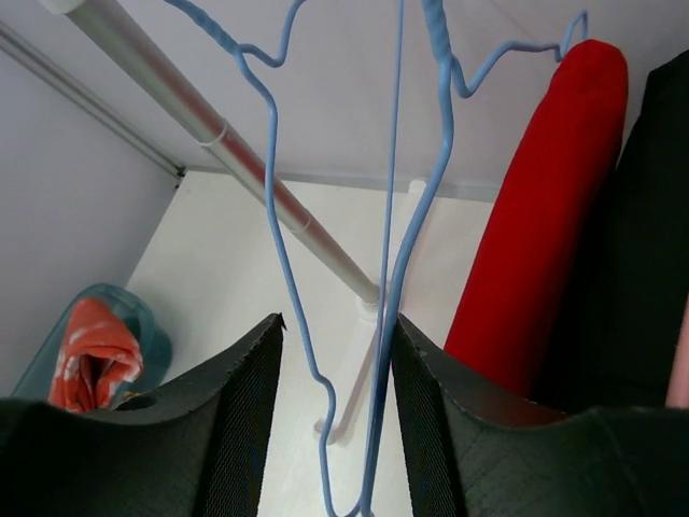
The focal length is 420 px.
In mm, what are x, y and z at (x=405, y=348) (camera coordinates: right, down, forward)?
(17, 24, 115)

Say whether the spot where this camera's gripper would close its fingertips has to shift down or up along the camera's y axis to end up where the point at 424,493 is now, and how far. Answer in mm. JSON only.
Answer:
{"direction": "down", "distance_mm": 28}

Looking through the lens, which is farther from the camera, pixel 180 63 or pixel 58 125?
pixel 58 125

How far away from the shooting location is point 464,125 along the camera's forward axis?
1.577 ft

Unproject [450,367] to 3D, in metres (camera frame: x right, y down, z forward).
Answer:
(0.024, 0.024, 0.096)

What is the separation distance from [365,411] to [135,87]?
0.620 m

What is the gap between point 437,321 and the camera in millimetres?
524

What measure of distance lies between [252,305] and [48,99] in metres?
0.517

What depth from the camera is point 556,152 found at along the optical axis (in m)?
0.247

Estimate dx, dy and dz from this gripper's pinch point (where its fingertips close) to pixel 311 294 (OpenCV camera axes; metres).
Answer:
(-0.045, 0.028, 0.476)

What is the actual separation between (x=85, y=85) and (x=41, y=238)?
288mm

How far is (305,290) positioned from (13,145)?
21.92 inches

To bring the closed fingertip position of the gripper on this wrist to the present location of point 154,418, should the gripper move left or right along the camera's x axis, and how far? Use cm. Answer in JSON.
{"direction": "left", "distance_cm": 2.4}

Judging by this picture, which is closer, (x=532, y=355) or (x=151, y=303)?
(x=532, y=355)

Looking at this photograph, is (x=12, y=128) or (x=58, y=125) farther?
(x=58, y=125)

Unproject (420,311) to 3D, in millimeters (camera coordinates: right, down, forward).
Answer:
(97, 63, 539)

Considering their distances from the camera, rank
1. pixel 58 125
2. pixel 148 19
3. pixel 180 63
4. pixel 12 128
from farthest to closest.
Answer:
pixel 58 125
pixel 12 128
pixel 180 63
pixel 148 19

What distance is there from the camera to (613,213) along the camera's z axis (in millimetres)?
230

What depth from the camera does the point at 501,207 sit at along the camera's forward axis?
0.256 meters

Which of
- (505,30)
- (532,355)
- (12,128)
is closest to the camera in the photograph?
(532,355)

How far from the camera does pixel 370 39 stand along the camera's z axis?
0.412 m

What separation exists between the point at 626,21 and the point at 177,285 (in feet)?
2.368

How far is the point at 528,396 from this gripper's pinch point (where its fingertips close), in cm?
12.4

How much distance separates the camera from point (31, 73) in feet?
2.307

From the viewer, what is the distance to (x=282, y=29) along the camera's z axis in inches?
17.41

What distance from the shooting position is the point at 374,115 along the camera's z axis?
0.525m

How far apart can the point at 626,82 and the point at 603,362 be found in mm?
190
